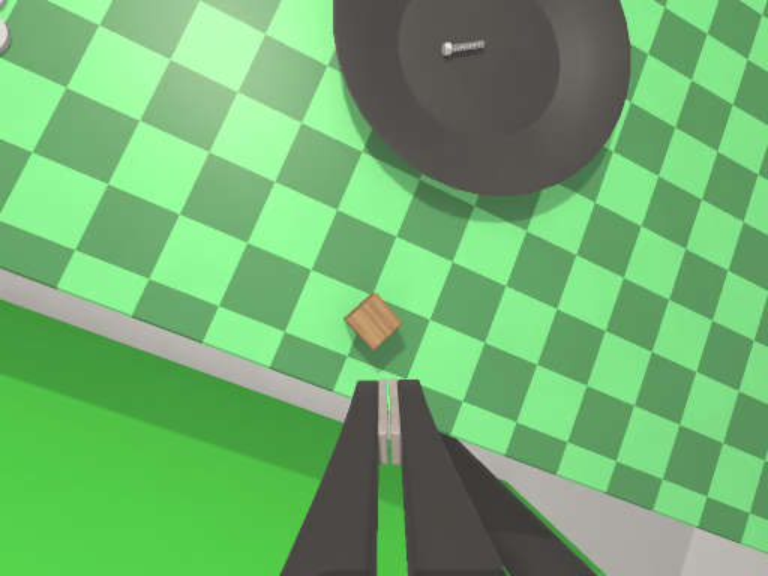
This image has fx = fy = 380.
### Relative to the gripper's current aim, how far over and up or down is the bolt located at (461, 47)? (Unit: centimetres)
Right by 5.7 cm, up by 17.0 cm

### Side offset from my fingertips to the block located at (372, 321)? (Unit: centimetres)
Left by 0.9 cm

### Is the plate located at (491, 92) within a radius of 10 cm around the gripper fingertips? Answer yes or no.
No

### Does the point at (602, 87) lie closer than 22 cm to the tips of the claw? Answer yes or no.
No

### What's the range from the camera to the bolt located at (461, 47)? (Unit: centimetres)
29.2 cm

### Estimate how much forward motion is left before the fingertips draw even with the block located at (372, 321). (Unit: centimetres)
14.1 cm

